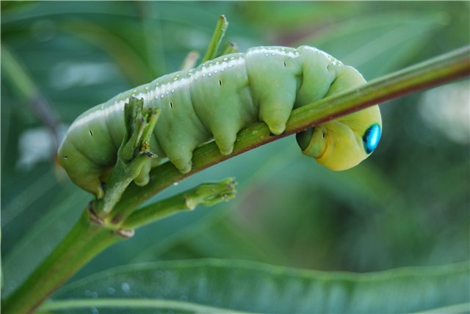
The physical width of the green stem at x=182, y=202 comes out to 0.004m.
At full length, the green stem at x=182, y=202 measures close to 0.025m.
